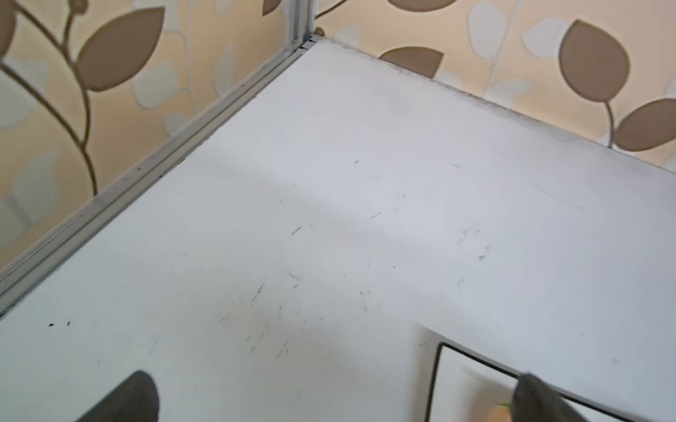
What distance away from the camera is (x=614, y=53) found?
45.5cm

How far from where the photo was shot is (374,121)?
45.9 cm

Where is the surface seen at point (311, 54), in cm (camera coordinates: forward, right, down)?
(53.9, -4.1, -22.6)

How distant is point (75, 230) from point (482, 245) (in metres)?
0.41

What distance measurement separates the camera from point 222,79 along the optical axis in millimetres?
499

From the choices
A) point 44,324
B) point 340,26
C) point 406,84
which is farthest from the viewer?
point 340,26

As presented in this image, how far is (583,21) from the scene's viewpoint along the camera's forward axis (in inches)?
17.61

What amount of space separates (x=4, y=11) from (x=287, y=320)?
29.3 cm

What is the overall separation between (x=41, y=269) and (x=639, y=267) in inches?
23.01

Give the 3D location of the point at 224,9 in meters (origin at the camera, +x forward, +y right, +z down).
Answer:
(0.444, -0.145, -0.241)

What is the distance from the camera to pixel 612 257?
378 millimetres

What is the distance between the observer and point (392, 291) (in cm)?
31.7

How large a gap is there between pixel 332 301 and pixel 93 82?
11.41 inches

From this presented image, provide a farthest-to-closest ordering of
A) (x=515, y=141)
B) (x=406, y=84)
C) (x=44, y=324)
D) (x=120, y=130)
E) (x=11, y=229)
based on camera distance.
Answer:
(x=406, y=84) > (x=515, y=141) > (x=120, y=130) > (x=11, y=229) > (x=44, y=324)

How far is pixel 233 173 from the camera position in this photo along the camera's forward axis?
0.37 meters

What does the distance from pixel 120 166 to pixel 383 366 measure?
1.117ft

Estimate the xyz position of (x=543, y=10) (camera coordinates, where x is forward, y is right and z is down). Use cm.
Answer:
(45.7, 26.8, -24.6)

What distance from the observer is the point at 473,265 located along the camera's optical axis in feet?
1.14

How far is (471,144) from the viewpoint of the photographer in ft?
1.51

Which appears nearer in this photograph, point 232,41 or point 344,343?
point 344,343

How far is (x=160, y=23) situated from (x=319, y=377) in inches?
14.12

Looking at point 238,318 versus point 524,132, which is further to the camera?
point 524,132

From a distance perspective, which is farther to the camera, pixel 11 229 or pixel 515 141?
pixel 515 141
